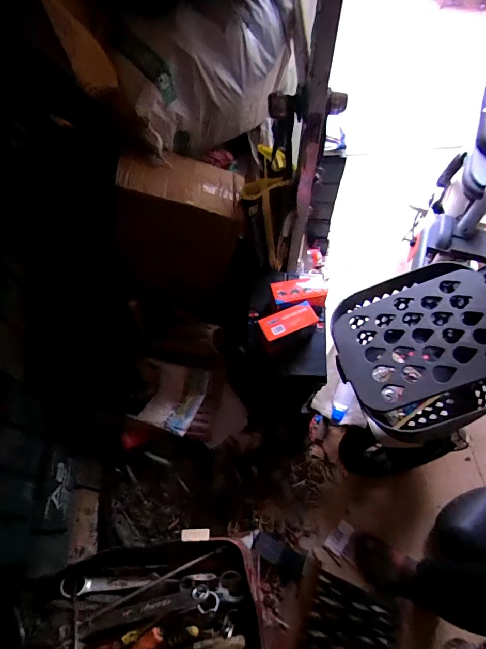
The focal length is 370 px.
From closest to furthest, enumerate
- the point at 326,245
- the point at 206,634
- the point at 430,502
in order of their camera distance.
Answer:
1. the point at 206,634
2. the point at 430,502
3. the point at 326,245

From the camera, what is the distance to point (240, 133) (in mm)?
1103

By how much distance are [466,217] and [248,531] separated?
1221 millimetres

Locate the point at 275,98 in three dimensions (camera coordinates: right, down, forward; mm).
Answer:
(70, -470, 808)

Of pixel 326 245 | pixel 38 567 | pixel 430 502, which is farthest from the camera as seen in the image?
pixel 326 245

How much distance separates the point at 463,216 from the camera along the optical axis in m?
1.212

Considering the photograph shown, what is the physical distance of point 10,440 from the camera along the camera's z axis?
2.498 ft

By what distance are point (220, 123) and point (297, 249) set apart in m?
0.413

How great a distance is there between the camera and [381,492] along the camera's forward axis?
1.218 meters

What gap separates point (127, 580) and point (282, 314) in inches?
24.16

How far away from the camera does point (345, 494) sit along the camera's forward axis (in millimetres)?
1211

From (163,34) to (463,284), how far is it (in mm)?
793

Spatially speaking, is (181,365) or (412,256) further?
(412,256)

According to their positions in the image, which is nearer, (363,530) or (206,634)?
(206,634)

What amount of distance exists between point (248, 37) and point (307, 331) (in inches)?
27.21

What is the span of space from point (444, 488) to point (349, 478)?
327 mm

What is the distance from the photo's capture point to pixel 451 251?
1.254 metres

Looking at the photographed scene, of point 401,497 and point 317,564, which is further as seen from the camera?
point 401,497

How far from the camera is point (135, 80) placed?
86.0cm

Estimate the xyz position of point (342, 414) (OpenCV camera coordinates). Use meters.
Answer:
(0.284, 0.259, 1.038)

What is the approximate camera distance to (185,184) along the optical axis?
3.107 feet

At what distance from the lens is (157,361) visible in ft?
3.623

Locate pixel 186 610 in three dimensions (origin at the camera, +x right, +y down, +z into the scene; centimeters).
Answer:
(-8.9, 45.8, 57.7)
